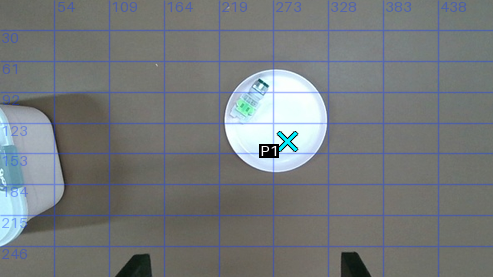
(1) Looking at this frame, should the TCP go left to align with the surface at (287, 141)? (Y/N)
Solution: N.
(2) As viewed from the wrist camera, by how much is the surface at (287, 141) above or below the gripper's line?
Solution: Up: 10 millimetres.
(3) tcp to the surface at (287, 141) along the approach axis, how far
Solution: Approximately 436 millimetres.
